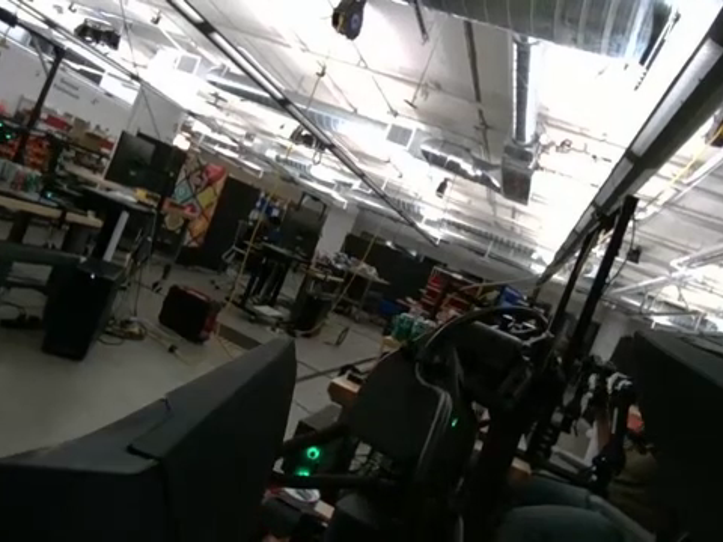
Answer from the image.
Roughly how far is the point at column 267, row 142 from the point at column 252, row 301 in the actual scene?
=> Around 6.2 feet.
Okay, the point at column 163, row 359 versus the point at column 345, row 334: which one's closer to the camera?
=> The point at column 163, row 359.
What is the depth value of the point at column 252, row 301?
=> Around 19.0 feet.
depth from camera for the point at column 267, row 142
=> Around 19.4 feet.
Check which of the point at column 202, row 137 and the point at column 302, row 514 is farther from the camera.
=> The point at column 202, row 137.
